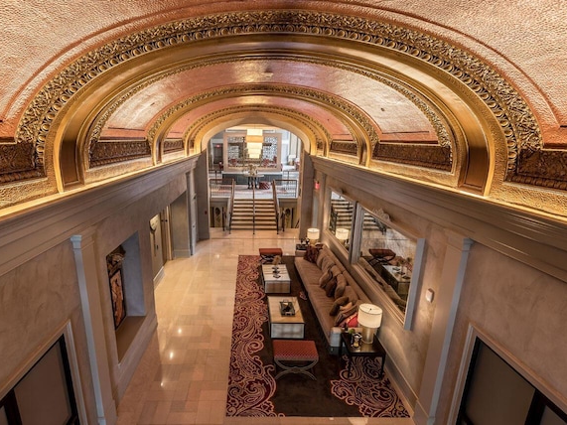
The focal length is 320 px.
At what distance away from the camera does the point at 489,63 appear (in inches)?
118

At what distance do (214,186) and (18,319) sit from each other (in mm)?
17264

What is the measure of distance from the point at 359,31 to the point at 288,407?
18.4 feet

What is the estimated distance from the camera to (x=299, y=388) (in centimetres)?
584

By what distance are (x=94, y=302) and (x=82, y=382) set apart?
1.04m

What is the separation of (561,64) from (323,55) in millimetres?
2286

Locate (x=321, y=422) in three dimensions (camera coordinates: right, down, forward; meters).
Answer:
(0.61, 3.38, 5.17)

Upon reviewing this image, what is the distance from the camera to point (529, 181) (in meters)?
3.42

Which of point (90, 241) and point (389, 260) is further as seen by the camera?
point (389, 260)

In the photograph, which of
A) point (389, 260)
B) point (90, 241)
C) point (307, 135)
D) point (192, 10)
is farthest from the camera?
point (307, 135)

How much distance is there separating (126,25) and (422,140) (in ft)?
14.9

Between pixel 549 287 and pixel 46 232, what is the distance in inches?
198

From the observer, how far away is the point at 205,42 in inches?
133

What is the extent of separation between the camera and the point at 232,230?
51.1 feet

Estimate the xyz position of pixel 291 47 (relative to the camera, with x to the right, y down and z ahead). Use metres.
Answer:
(0.09, -1.91, 3.70)

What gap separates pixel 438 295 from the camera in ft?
15.3

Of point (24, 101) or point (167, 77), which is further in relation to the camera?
point (167, 77)

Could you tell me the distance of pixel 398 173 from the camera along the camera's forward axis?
243 inches

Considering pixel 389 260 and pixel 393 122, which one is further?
pixel 389 260

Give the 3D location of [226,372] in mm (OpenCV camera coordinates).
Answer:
(-1093, 3089, 6139)

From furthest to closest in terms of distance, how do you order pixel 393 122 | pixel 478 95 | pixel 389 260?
1. pixel 389 260
2. pixel 393 122
3. pixel 478 95

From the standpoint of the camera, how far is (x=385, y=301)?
6.54 metres

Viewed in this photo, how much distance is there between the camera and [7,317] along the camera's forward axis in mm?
2901
